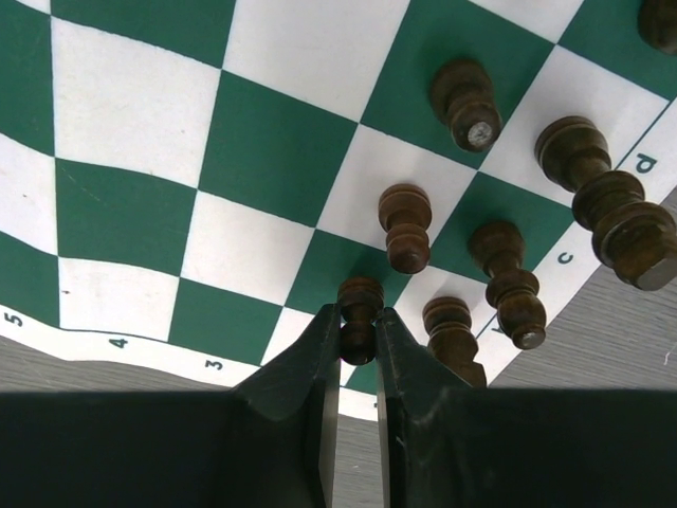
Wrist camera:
For this image, determine the depth of pixel [573, 236]. No need to be exact.
Answer: 142 mm
Given pixel [416, 356] and pixel [622, 314], return the one closer to the camera.
Answer: pixel [416, 356]
what is distance of pixel [337, 231] to the camera
No need to be exact.
Answer: 145 mm
Estimate how far pixel [622, 314] lies from pixel [536, 252] in the physical scene. No need to be exact.
Answer: 51 mm
